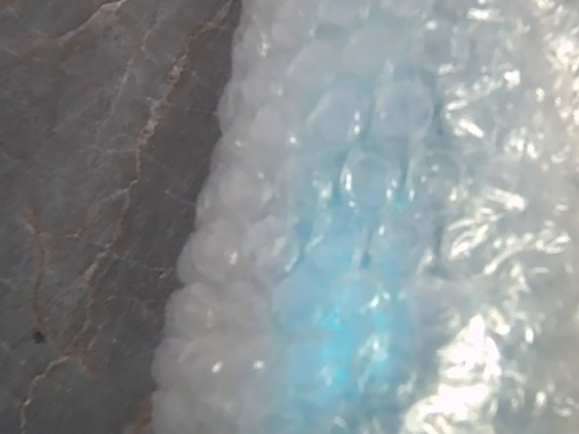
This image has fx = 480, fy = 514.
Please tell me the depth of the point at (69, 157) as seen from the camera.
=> About 5.7 inches
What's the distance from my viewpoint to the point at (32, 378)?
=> About 5.3 inches
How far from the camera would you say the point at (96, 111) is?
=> About 5.7 inches
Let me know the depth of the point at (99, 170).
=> About 5.6 inches
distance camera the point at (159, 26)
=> About 5.8 inches
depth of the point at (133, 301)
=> About 5.3 inches
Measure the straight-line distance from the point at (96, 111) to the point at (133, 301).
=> About 2.0 inches
